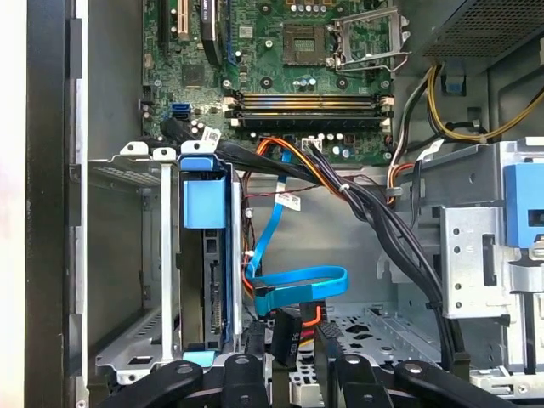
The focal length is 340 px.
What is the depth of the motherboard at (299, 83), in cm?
33.3
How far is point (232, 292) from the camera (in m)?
0.194
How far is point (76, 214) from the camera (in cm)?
17.0
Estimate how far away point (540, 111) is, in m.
0.278
